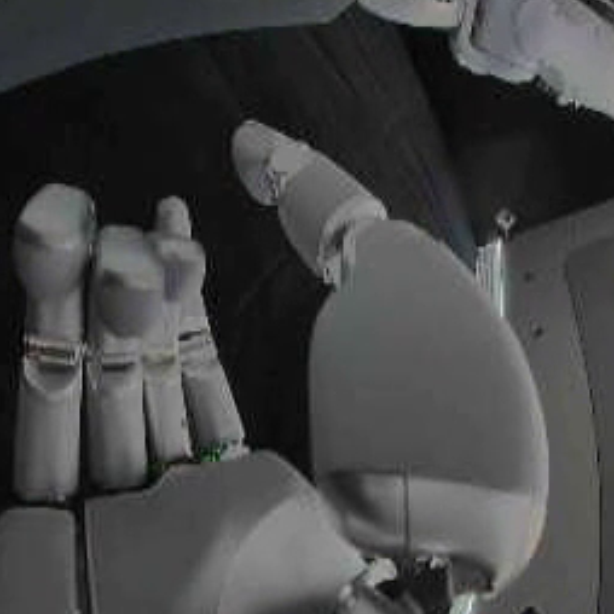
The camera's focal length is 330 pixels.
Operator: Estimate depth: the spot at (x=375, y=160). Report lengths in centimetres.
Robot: The depth is 159.6cm.
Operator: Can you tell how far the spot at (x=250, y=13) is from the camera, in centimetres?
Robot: Around 40.1cm.
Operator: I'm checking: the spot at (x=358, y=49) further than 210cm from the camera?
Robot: No
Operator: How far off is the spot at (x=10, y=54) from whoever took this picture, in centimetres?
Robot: 15.3cm.
